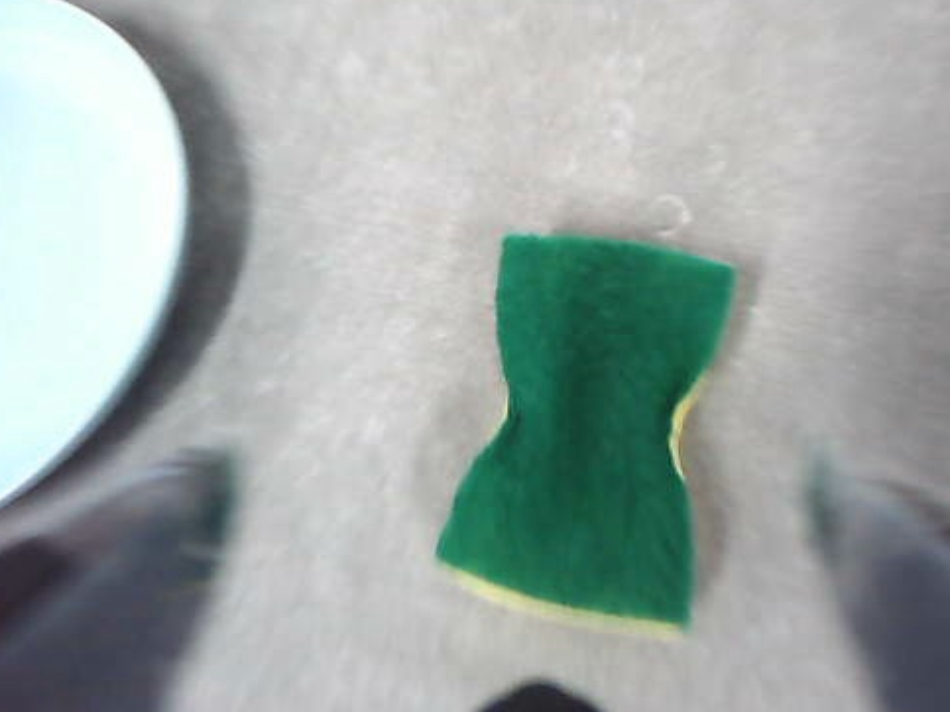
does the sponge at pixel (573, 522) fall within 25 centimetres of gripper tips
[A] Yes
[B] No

A

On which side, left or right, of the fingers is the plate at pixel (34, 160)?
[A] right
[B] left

B

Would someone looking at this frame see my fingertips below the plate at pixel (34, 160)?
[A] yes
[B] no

A

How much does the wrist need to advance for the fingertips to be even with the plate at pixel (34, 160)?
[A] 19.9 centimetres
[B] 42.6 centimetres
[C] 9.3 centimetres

A

